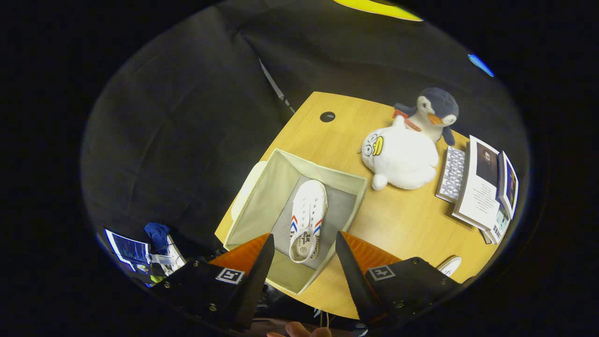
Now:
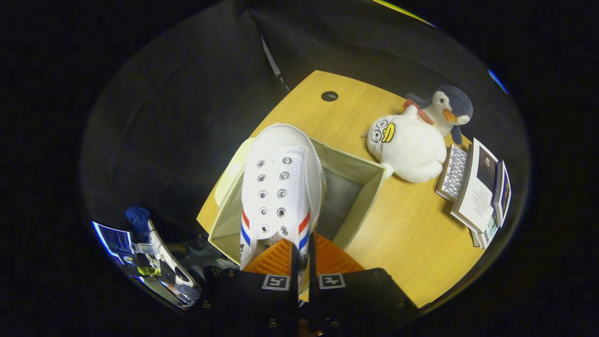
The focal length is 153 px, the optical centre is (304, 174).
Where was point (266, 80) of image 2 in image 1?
[270, 103]
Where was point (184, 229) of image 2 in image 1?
[202, 244]
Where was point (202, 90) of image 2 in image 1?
[213, 117]
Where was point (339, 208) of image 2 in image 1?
[339, 219]
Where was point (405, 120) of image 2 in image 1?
[393, 131]
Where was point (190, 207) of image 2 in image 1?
[209, 224]
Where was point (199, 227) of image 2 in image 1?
[217, 242]
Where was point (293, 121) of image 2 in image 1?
[296, 144]
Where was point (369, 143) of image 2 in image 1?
[363, 157]
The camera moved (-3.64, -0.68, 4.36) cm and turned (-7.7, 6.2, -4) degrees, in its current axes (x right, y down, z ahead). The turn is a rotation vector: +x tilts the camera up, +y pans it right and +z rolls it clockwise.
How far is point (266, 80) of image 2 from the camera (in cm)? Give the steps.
Match in image 1: (270, 103)
Lens distortion: too large to triangulate
Depth by eye ≈ 68.5 cm
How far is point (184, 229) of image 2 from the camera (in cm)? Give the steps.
Match in image 1: (202, 244)
Lens distortion: too large to triangulate
Depth by eye ≈ 77.1 cm
